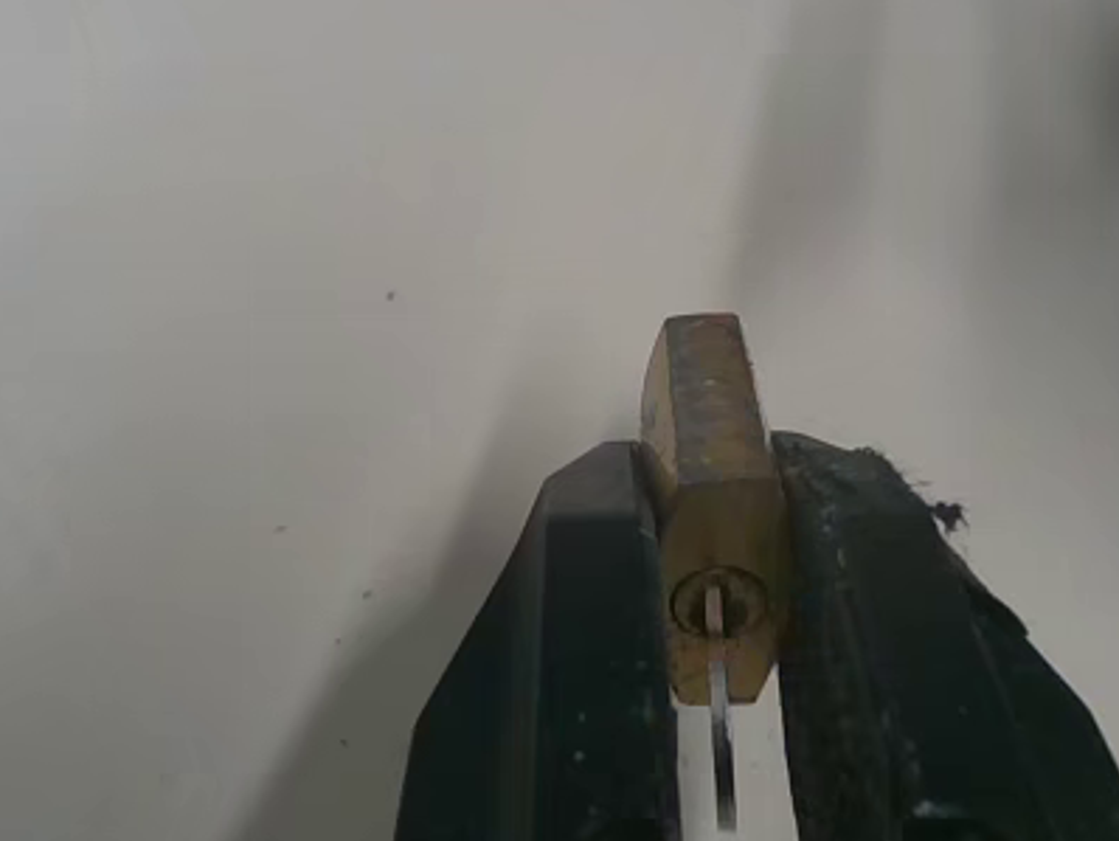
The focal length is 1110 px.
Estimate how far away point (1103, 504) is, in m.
0.185
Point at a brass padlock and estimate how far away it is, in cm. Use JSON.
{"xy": [715, 496], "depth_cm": 8.5}
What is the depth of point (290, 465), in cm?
12.9
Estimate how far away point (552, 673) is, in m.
0.066
